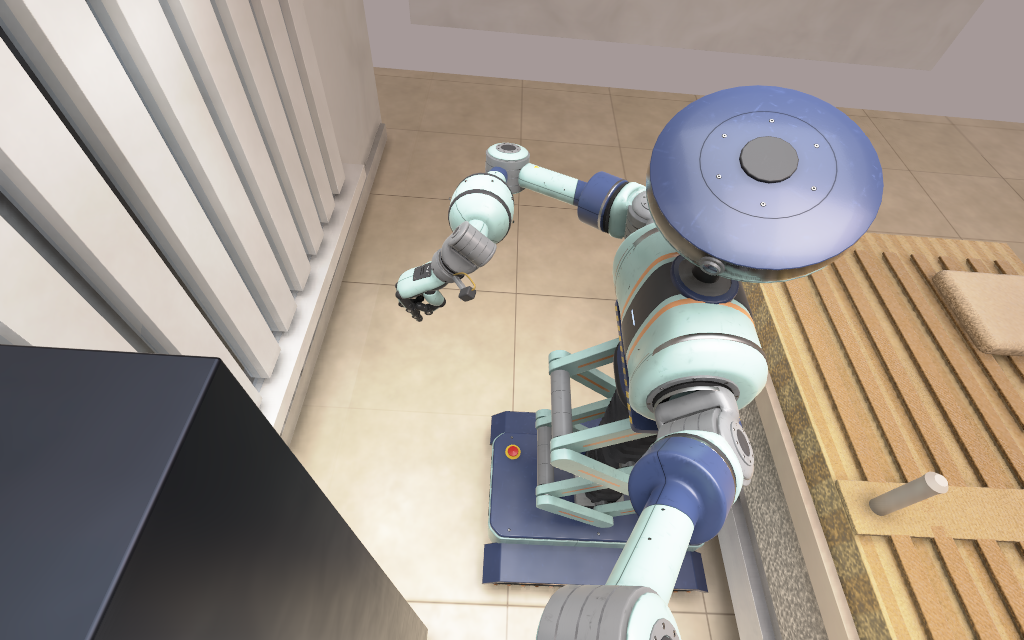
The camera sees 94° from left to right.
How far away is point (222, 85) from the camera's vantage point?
106.3 cm

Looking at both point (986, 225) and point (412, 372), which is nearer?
point (412, 372)

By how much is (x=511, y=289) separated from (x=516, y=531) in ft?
3.548

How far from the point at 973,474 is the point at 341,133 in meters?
2.298

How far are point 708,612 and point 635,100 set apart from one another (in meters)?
2.956

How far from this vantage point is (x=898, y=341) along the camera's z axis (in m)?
1.175

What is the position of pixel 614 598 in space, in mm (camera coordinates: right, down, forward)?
(75, 205, 355)

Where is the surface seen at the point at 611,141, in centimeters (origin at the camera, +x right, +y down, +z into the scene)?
(60.2, -107.9, 291.8)

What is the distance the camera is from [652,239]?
775 mm

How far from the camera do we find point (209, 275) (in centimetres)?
106.1

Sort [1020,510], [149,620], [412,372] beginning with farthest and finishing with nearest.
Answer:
[412,372], [1020,510], [149,620]

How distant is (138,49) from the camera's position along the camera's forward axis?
0.823 meters

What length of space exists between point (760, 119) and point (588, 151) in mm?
2363

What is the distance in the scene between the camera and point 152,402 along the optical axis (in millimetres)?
200

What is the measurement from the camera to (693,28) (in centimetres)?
364.4

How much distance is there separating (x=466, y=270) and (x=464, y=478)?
1015mm

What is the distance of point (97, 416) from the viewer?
0.195 metres

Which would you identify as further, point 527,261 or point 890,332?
point 527,261

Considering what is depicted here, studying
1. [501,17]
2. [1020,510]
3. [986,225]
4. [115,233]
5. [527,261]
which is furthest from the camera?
[501,17]

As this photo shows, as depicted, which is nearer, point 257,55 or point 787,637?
point 787,637

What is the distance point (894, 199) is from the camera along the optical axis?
277.4cm

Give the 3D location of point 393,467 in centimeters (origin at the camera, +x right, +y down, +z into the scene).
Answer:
(-40.3, 50.2, 164.3)

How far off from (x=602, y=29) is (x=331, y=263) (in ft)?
10.167
